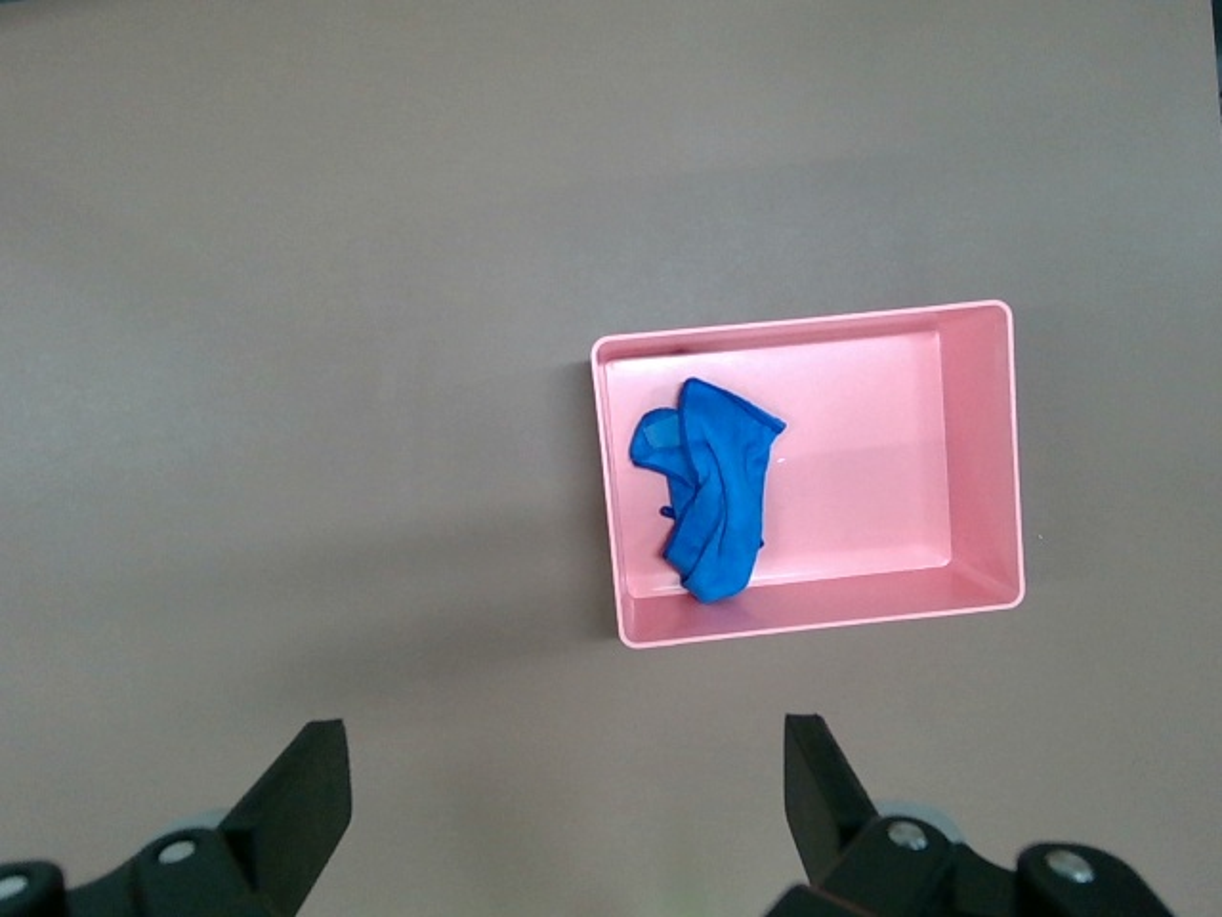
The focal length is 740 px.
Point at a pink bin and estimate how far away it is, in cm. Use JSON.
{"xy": [892, 524], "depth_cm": 66.9}
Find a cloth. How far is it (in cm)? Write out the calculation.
Pixel: (711, 444)
Edges: (679, 577), (716, 389)
Apparent size = √((716 − 679)² + (577 − 389)²) = 192 px
Actual size ≈ 16.6 cm
Distance from the camera = focal length × actual size / apparent size = 740 × 16.6 / 192 = 64.0 cm
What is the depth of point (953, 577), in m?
0.646
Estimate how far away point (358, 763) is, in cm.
67.7
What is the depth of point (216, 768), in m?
0.674
